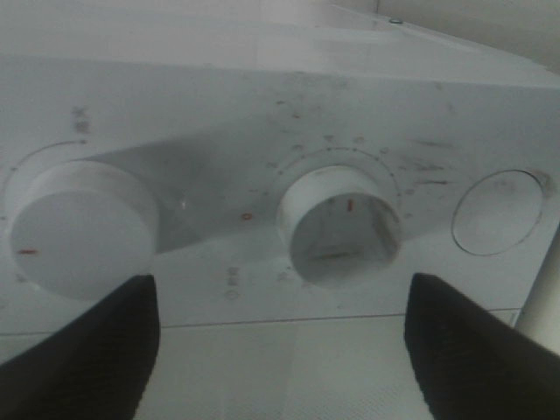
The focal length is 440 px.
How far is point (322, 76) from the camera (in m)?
0.124
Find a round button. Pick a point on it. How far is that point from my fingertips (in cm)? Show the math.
Where the fingertips would meet: pixel (280, 306), depth ~ 12.0 cm
Round button: pixel (499, 212), depth ~ 15.8 cm
Forward = object depth - fingertip depth = 15.8 - 12.0 = 3.8 cm
Right of the fingertips ~ 7.8 cm
Down from the fingertips ~ -2.4 cm
Distance = sqrt(forward**2 + right**2 + down**2) = sqrt(3.8**2 + 7.8**2 + (-2.4)**2) = 9.0 cm
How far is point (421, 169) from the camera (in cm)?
14.4
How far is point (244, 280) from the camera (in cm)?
15.3
